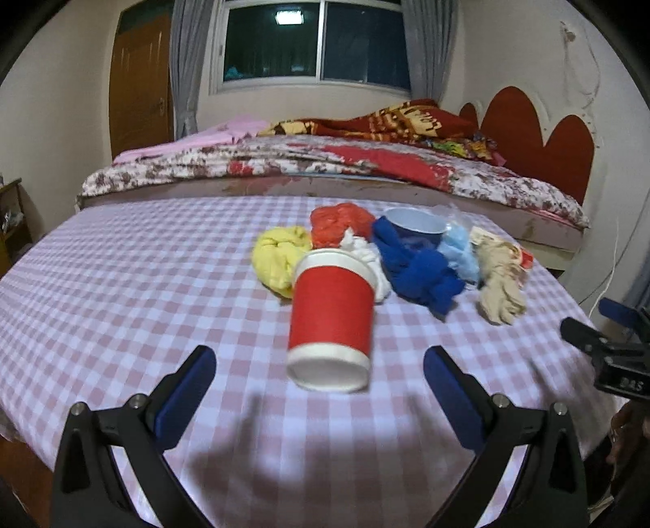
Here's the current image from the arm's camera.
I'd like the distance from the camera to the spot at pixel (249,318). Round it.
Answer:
21 centimetres
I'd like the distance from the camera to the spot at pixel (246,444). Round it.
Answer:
12 centimetres
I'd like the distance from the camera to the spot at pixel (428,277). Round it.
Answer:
21 centimetres
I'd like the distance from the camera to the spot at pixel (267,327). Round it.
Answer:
20 centimetres
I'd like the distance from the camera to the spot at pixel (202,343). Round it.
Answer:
18 centimetres
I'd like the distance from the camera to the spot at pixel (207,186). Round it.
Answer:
52 centimetres
